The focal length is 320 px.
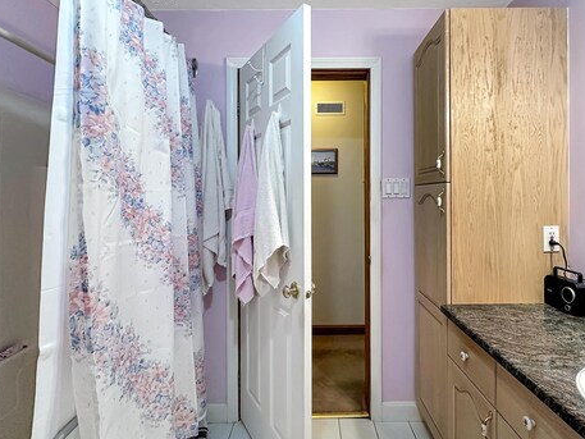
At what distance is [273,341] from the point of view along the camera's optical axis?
1556 millimetres

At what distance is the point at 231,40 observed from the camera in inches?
72.9

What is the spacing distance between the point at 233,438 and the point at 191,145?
5.17ft

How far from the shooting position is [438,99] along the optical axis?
143 cm

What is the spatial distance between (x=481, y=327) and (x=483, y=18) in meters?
1.27

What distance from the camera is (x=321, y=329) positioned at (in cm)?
323

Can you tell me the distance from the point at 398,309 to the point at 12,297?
182cm

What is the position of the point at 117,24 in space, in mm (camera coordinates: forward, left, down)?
(1011, 549, -617)

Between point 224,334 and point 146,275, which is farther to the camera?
point 224,334

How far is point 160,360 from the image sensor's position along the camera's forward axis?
4.06 ft

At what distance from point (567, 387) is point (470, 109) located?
1050mm

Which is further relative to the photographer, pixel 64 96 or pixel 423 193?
pixel 423 193

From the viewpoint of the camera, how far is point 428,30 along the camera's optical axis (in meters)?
1.77

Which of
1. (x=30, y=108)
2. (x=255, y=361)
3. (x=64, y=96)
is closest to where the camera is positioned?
(x=64, y=96)

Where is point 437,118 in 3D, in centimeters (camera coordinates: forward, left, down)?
(146, -69, -48)

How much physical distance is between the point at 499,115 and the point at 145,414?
5.91ft

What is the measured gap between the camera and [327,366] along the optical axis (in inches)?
104

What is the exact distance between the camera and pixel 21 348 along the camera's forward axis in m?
1.42

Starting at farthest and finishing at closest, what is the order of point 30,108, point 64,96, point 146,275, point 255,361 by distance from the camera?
point 255,361
point 30,108
point 146,275
point 64,96

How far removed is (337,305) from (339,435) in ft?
4.68

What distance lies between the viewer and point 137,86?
110 centimetres

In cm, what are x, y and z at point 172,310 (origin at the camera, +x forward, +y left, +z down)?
(129, 45, 33)

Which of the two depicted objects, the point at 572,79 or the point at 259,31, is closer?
the point at 572,79
